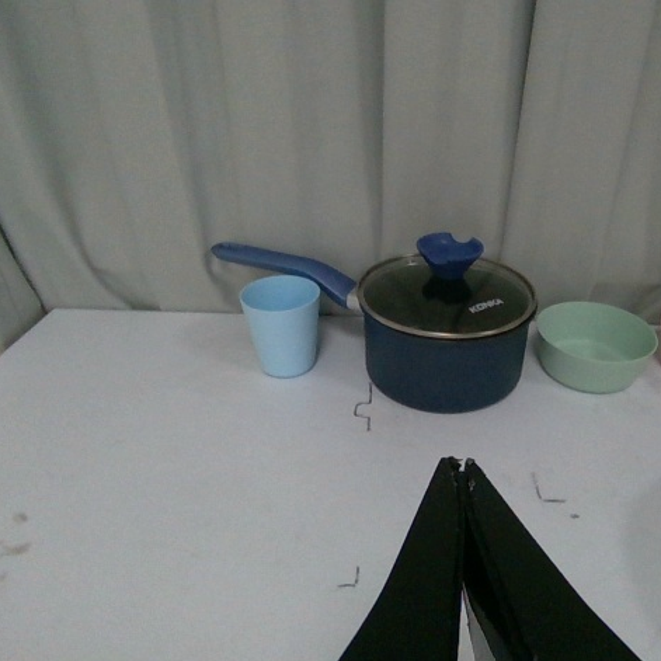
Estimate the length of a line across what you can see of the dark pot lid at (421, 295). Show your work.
True size ≈ 16.6 cm
Edge pixels: (358, 291), (535, 303)
Size in pixels = √((535 − 358)² + (303 − 291)²) = 177 px
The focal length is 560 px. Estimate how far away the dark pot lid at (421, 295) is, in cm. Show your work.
Distance = focal length × true size ÷ size in pixels = 560 × 16.6 ÷ 177 = 52.5 cm
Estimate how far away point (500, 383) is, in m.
0.526
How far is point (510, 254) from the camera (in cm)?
59.7
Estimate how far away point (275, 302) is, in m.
0.581
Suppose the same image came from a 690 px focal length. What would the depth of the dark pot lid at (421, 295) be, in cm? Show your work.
Distance = focal length × true size ÷ size in pixels = 690 × 16.6 ÷ 177 = 64.7 cm
